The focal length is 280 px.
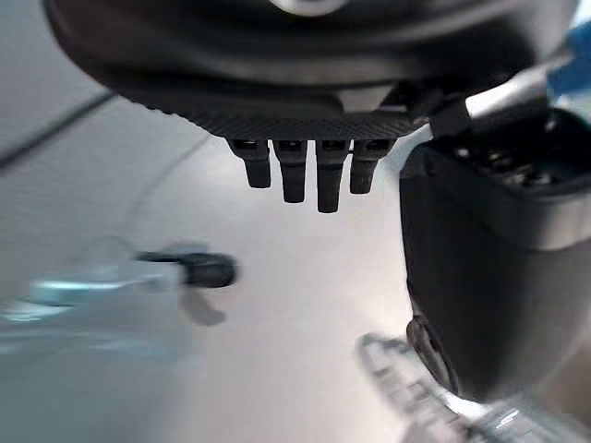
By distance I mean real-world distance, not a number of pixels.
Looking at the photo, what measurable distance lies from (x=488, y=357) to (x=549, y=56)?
0.064 metres

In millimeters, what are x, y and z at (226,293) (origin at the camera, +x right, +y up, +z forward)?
(-165, -124, 556)

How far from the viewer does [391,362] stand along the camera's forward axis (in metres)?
0.748

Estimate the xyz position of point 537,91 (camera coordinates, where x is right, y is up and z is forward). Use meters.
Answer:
(0.041, 0.025, 0.051)

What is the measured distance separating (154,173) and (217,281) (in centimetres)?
22.6

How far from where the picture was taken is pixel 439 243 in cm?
6.6

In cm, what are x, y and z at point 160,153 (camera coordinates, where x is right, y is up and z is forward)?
(-27.1, 14.2, 50.9)

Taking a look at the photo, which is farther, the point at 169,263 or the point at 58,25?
the point at 169,263

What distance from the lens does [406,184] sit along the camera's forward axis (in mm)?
71

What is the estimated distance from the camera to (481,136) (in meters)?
0.054

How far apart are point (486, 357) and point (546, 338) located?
0.044ft

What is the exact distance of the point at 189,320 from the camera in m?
0.517

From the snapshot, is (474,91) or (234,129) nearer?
(474,91)

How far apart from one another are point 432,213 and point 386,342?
0.761m

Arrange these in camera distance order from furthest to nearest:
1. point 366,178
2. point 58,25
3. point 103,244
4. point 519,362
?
1. point 103,244
2. point 366,178
3. point 519,362
4. point 58,25

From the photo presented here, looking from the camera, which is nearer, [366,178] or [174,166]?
[366,178]

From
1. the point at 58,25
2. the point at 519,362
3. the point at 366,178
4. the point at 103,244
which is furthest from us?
the point at 103,244

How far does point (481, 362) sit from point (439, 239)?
1.31 inches

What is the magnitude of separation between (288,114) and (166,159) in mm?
533

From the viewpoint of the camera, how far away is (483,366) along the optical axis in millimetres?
70

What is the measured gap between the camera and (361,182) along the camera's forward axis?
0.477 feet

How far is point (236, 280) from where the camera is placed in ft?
1.859

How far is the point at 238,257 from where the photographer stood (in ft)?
1.867
